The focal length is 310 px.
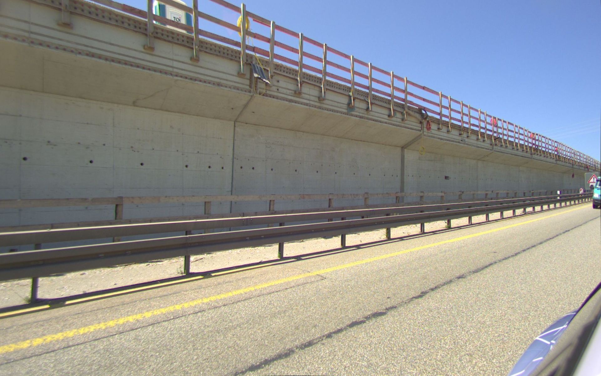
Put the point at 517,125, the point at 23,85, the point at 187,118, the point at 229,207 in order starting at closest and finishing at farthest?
the point at 23,85
the point at 187,118
the point at 229,207
the point at 517,125

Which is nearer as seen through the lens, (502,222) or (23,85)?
(23,85)

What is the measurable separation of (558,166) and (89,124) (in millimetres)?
45712

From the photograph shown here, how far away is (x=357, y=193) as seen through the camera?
46.0 ft

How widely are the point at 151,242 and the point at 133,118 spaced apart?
319cm

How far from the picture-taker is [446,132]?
1717 cm

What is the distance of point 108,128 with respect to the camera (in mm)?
7815

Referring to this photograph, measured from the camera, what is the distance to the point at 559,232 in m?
10.1

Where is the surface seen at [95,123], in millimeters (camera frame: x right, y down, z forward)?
(-4922, -1428, 7630)

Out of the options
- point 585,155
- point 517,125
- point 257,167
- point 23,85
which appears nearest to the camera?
point 23,85

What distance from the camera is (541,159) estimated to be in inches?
1175

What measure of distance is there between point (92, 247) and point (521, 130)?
3000 cm

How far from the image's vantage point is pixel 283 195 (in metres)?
11.3

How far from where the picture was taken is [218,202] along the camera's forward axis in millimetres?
9690

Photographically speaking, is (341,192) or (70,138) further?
(341,192)

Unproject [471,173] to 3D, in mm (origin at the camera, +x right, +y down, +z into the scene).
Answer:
(12232, -713, 21720)

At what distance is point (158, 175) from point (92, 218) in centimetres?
185

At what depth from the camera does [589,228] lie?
36.1ft

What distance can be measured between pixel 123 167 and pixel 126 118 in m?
1.24

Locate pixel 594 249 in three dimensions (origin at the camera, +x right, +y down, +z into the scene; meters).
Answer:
(7.15, 1.50, 7.44)

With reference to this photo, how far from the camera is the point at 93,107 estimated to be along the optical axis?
762cm

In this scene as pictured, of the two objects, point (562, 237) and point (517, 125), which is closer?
point (562, 237)

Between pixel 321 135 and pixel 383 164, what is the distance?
4345 millimetres
